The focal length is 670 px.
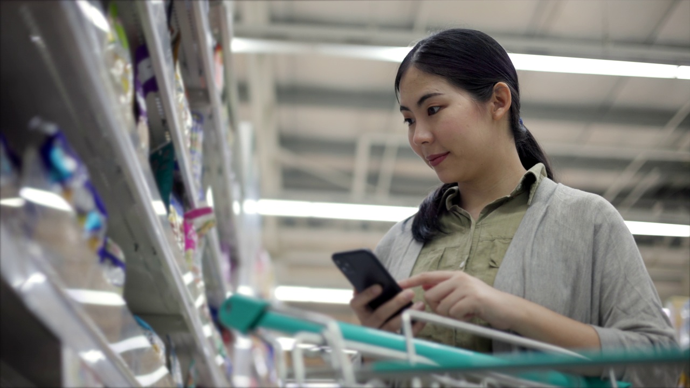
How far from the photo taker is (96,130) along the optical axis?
146 cm

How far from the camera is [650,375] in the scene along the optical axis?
1041mm

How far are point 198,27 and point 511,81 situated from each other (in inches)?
51.8

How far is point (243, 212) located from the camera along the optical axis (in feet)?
13.5

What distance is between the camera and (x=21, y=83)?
1.34 metres

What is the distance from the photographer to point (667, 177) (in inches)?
234

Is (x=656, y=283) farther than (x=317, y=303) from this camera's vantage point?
No

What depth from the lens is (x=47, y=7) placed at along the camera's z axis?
120 cm

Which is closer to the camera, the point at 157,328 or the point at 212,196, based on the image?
the point at 157,328

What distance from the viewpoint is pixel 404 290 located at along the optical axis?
43.4 inches

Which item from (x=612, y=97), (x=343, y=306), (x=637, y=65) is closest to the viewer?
(x=637, y=65)

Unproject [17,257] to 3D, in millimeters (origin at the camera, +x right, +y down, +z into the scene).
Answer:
(-557, 109, 1134)

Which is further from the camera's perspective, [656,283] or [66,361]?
[656,283]

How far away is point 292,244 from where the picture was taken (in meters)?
11.2

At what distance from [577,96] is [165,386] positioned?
17.3 feet

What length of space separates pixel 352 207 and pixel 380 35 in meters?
2.63

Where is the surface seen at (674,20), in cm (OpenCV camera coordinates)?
(85, -45, 172)

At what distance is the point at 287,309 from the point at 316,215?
6584 mm

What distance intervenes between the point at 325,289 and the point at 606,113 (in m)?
5.42

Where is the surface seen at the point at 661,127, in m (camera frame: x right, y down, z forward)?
(2.20, -0.46, 4.63)

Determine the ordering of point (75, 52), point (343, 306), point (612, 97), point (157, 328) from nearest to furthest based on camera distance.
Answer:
point (75, 52)
point (157, 328)
point (612, 97)
point (343, 306)

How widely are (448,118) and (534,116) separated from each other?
5.83m

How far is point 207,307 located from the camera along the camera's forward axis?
2.76 meters
